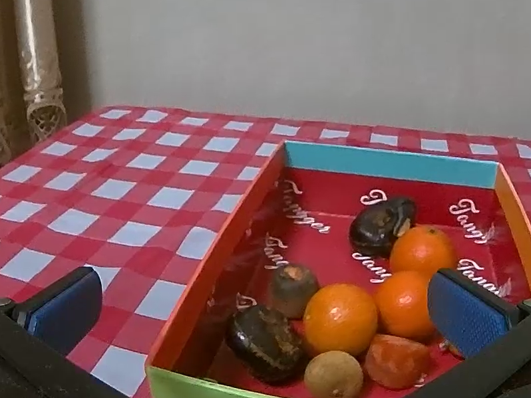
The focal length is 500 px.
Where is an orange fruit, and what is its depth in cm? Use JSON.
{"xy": [342, 312], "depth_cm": 22.6}
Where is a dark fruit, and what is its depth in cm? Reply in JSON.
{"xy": [383, 222], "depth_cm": 32.6}
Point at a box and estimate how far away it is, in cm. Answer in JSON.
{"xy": [294, 213], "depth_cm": 38.5}
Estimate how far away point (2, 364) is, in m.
0.072
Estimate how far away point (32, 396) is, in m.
0.061
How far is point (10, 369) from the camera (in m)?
0.070
